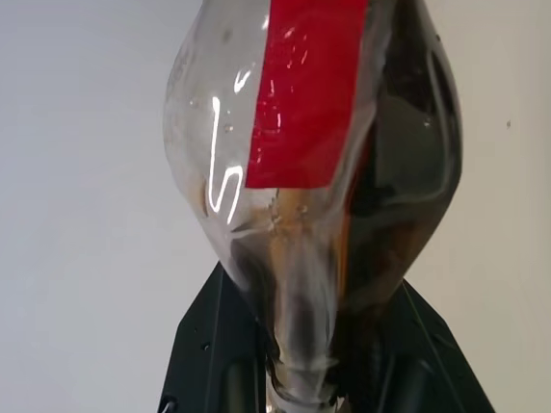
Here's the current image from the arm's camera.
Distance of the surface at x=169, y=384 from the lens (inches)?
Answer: 2.3 inches.
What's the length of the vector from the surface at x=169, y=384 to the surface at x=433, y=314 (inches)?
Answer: 2.0 inches.
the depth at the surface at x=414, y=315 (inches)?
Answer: 2.8 inches.
